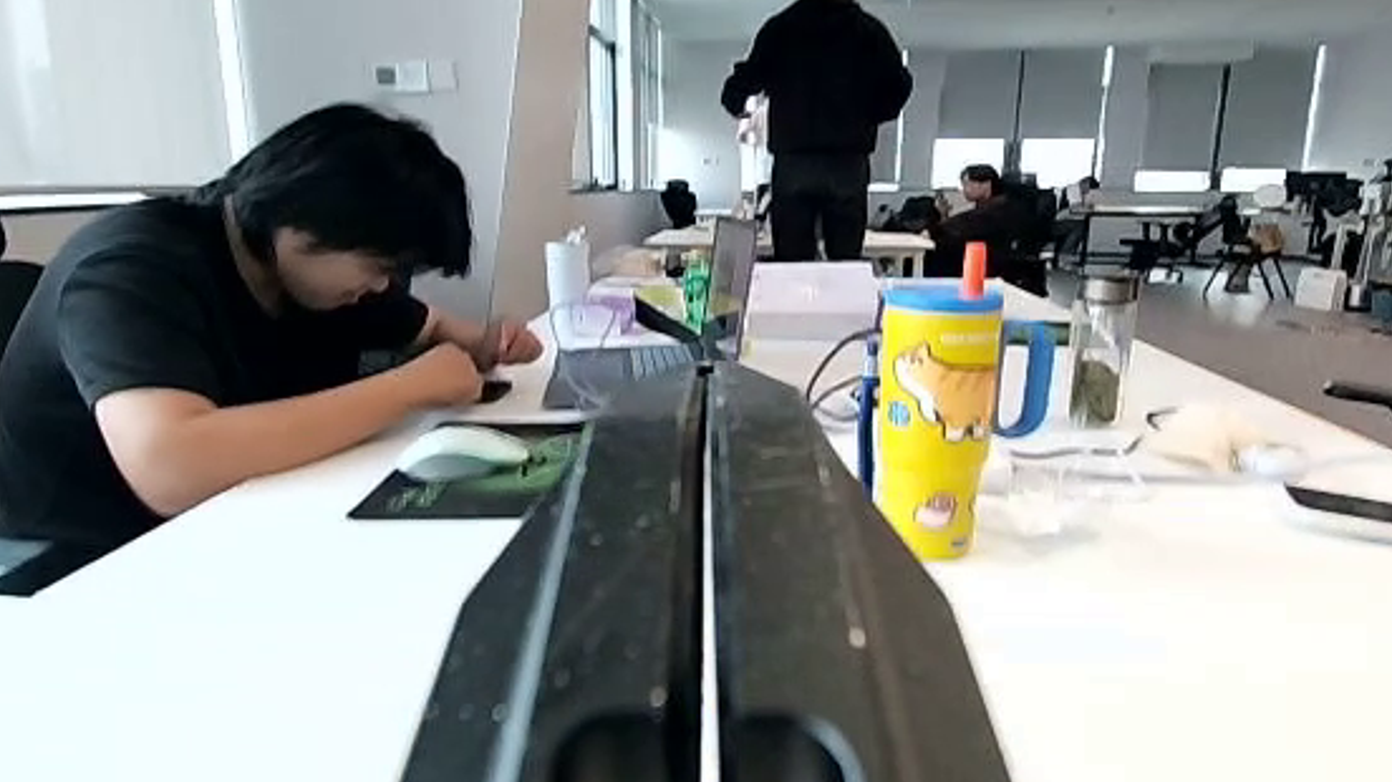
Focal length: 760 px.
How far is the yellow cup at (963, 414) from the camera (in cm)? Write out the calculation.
Real span ≈ 19.7 cm
Edges: (958, 555), (969, 295)
Span in pixels = √((969 - 958)² + (555 - 295)²) = 260 px
Distance from the camera = focal length × real span / span in pixels = 760 × 19.7 / 260 = 57.6 cm
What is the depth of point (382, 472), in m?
0.744
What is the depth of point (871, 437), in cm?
60.8
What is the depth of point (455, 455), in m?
0.735
